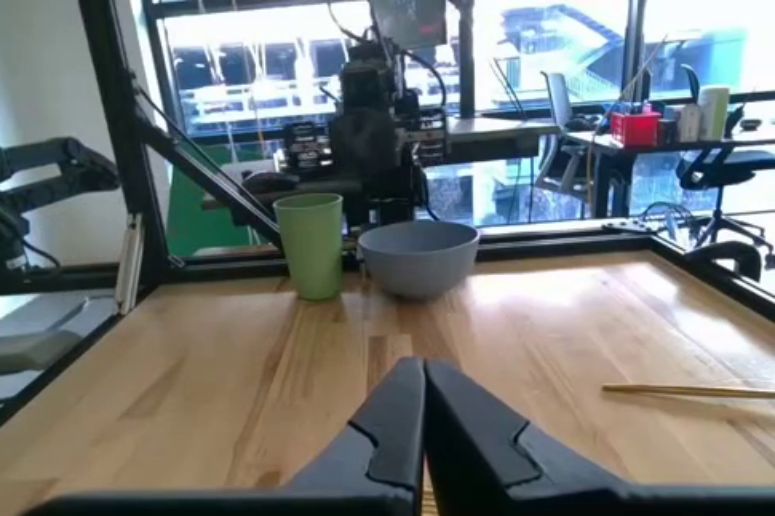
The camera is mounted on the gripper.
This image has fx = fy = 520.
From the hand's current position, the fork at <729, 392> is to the right.
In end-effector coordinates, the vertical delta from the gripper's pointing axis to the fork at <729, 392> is 16.1 cm down.
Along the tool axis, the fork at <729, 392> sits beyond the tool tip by 25.5 cm.
